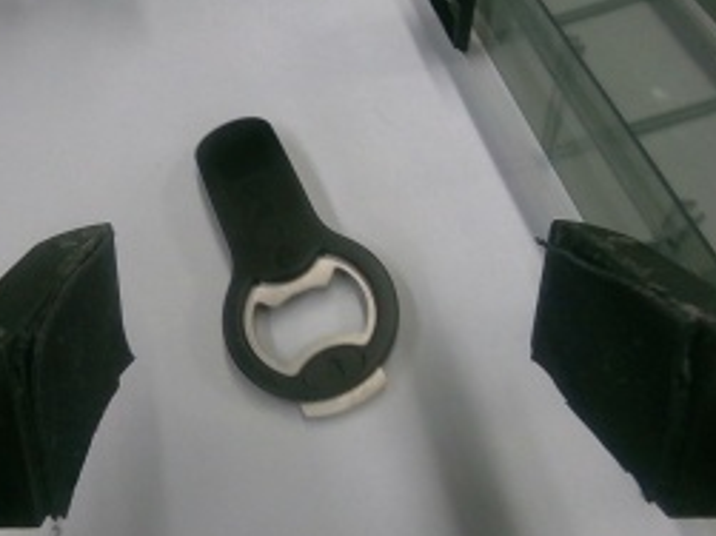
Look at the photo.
Where along the depth axis is the spot at pixel (x=663, y=340), counting from the camera (cm)? Answer: 7.9 centimeters.
For this photo, is the spot at pixel (x=4, y=320) or the spot at pixel (x=703, y=218) closer to the camera? Answer: The spot at pixel (x=4, y=320).
which one closer to camera, the spot at pixel (x=161, y=377) or the spot at pixel (x=292, y=109)? Answer: The spot at pixel (x=161, y=377).
Can you tell how far the spot at pixel (x=577, y=198) is from the camera (cm)? Answer: 17.0 centimeters.
Give me the range from the camera to the spot at pixel (x=346, y=161). In cm, please. Answer: 19.0 centimeters.
